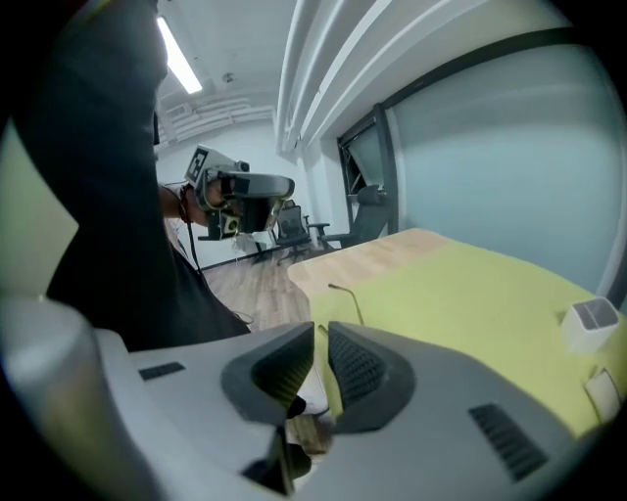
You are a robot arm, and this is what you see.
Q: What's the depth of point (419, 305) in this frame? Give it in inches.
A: 11.9 in
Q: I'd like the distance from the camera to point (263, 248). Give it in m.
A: 2.731 m
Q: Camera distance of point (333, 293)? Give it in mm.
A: 414 mm
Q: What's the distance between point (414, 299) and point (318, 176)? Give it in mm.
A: 2207 mm
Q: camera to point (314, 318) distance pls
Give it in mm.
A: 338 mm
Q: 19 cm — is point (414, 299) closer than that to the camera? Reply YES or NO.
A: NO
